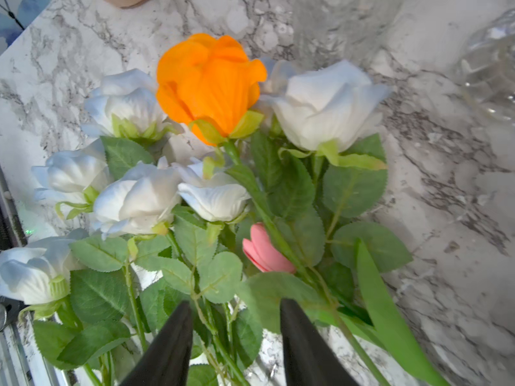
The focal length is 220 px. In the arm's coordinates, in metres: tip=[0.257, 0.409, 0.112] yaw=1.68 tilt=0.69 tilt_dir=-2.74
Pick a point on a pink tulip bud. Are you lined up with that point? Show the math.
Pink tulip bud: at (266, 258)
Where the gripper would land if lowered straight down: (244, 296)
Offset right in the image ≈ 0.012 m
Offset up in the image ≈ 0.019 m
Image right, in the arm's axes = (cos(yaw), sin(yaw)) = (cos(1.68), sin(1.68)) = (-0.109, 0.994)
Image up, in the arm's axes = (-sin(yaw), cos(yaw)) = (-0.994, -0.109)
Move = offset right × image right + offset up × image up = 0.012 × (-0.109, 0.994) + 0.019 × (-0.994, -0.109) = (-0.020, 0.010) m
New position = tip + move = (0.257, 0.409) + (-0.020, 0.010) = (0.237, 0.419) m
Length of the move = √((-0.020)² + 0.010²) = 0.022 m
Lined up (within 0.02 m)? 0.022 ≥ 0.02, so no
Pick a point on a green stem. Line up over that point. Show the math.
Green stem: at (127, 272)
Where the gripper would land if lowered straight down: (244, 296)
Offset right in the image ≈ -0.124 m
Offset up in the image ≈ -0.001 m
Image right, in the arm's axes = (cos(yaw), sin(yaw)) = (cos(1.68), sin(1.68)) = (-0.109, 0.994)
Image up, in the arm's axes = (-sin(yaw), cos(yaw)) = (-0.994, -0.109)
Move = offset right × image right + offset up × image up = -0.124 × (-0.109, 0.994) + (-0.001) × (-0.994, -0.109) = (0.015, -0.123) m
New position = tip + move = (0.257, 0.409) + (0.015, -0.123) = (0.272, 0.286) m
Length of the move = √(0.015² + (-0.123)²) = 0.124 m
Lined up before moving (within 0.02 m)? 0.124 ≥ 0.02, so no
